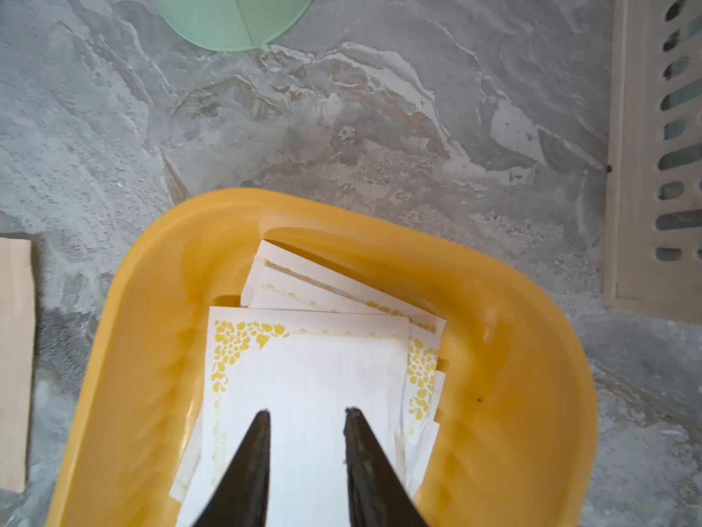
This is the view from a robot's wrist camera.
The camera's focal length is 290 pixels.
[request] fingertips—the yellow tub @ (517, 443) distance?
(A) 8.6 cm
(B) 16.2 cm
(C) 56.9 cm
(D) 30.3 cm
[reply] (A) 8.6 cm
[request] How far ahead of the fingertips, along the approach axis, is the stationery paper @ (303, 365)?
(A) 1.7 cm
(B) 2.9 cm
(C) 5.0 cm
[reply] (C) 5.0 cm
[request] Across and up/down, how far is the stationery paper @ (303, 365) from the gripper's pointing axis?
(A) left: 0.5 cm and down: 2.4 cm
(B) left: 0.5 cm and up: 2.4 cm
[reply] (A) left: 0.5 cm and down: 2.4 cm
